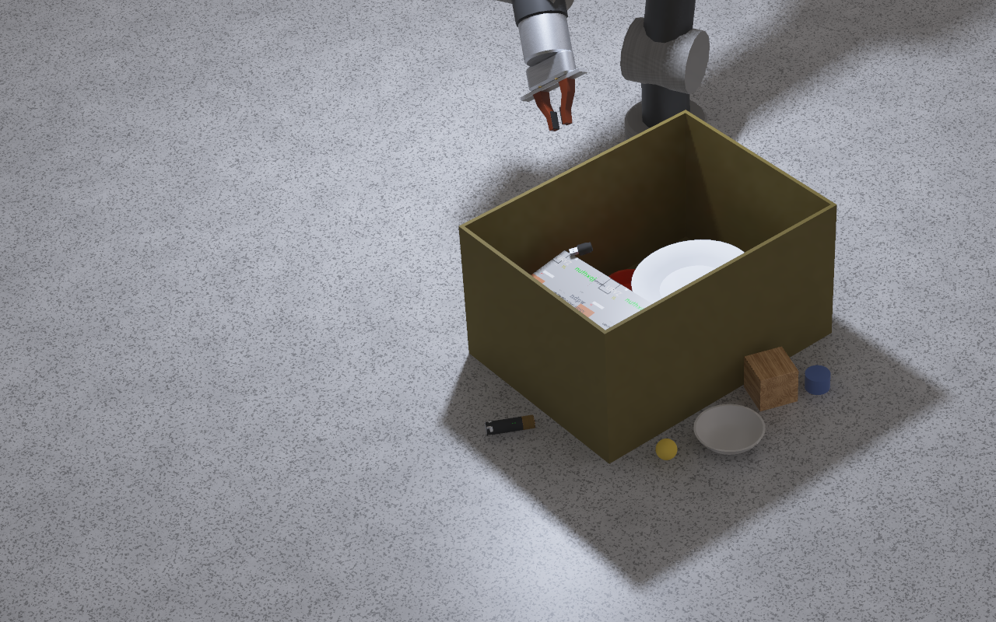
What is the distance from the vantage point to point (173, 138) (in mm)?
3786

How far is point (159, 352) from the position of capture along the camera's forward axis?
337.9 cm

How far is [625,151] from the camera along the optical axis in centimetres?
333.6

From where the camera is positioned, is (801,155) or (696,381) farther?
(801,155)

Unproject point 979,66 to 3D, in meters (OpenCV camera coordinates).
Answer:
(0.759, -0.386, 3.819)

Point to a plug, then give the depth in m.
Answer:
(581, 249), 3.276 m

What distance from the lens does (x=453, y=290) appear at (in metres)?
3.451

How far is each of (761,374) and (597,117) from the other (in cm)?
71.8

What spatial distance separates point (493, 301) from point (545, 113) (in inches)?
11.63

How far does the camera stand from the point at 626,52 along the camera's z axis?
141.66 inches

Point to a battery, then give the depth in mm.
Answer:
[510,424], 3198 mm

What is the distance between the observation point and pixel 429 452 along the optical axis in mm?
3187

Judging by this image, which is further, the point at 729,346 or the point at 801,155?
the point at 801,155

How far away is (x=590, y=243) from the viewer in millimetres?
3284

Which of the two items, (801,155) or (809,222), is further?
(801,155)

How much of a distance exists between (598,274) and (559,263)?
6.6cm

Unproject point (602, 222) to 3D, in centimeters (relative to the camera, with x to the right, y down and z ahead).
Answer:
(14.6, -12.3, 337.9)

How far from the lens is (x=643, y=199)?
3411 millimetres

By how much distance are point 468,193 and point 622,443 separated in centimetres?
62.8
